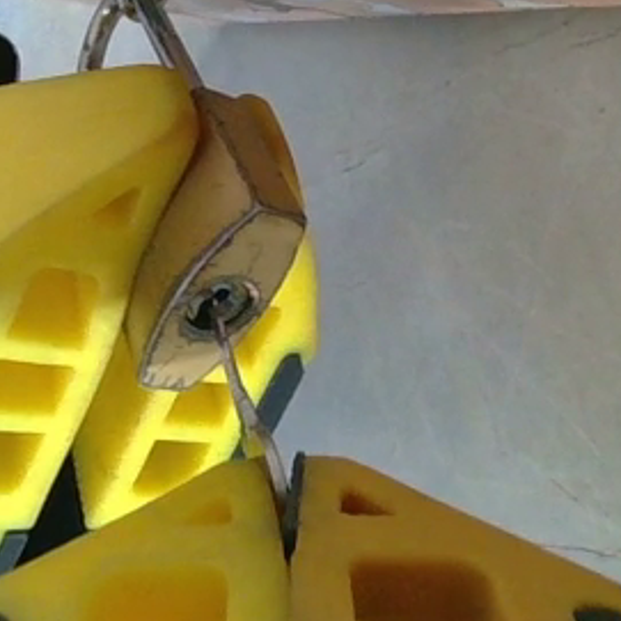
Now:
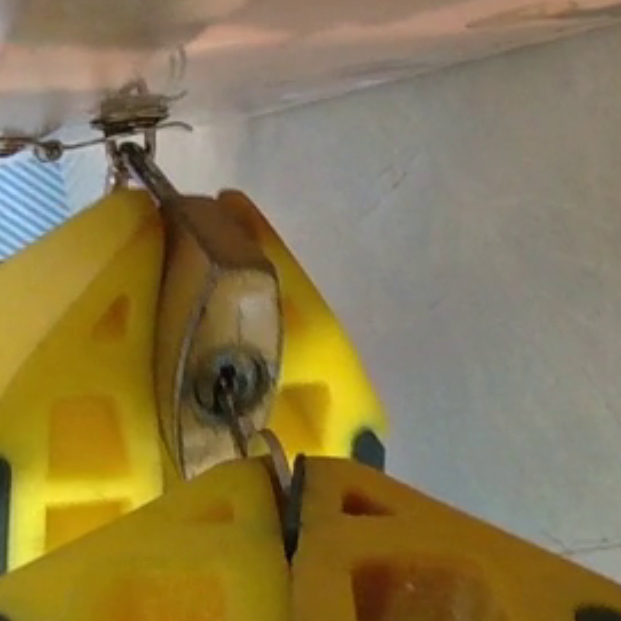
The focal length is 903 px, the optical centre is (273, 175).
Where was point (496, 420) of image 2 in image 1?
[379, 405]
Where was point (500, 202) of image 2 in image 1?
[450, 223]
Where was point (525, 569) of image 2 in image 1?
on the gripper
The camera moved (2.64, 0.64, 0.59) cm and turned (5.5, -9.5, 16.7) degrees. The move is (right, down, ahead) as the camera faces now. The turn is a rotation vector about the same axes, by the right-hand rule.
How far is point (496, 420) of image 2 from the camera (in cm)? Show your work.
Same point in image 1: (379, 405)
Lens distortion: small
Corrected for the turn = (379, 405) rotated by (-5.5, 9.5, -16.7) degrees = (619, 444)
Parallax in x = 619 - 496 = 123 px
Pixels from centre = 619 - 273 = 346 px
Depth = (focal length · move right - pixels from centre · move ahead) / parallax = (903 · 2.64 - 346 · 0.59) / 123 = (2383.92 - 204.14) / 123 = 2179.78 / 123 = 17.7 cm
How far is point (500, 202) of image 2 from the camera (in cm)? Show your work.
Same point in image 1: (450, 223)
Lens distortion: small
Corrected for the turn = (450, 223) rotated by (-5.5, 9.5, -16.7) degrees = (632, 235)
Parallax in x = 632 - 500 = 132 px
Pixels from centre = 632 - 273 = 359 px
Depth = (focal length · move right - pixels from centre · move ahead) / parallax = (903 · 2.64 - 359 · 0.59) / 132 = (2383.92 - 211.81) / 132 = 2172.11 / 132 = 16.5 cm
